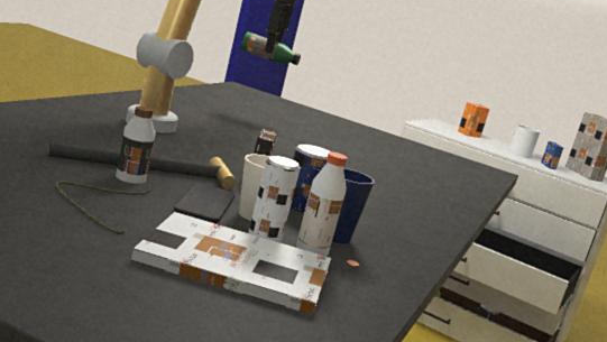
spatial distance the bottle located at column 136, row 147 to the spot at column 23, row 165 (meters)	0.2
the spot at column 107, row 164 depth estimate (meters)	1.3
distance from the spot at column 147, row 151 to the can located at column 274, row 199 (meters)	0.3
the phone located at column 204, row 203 depth estimate (meters)	1.2
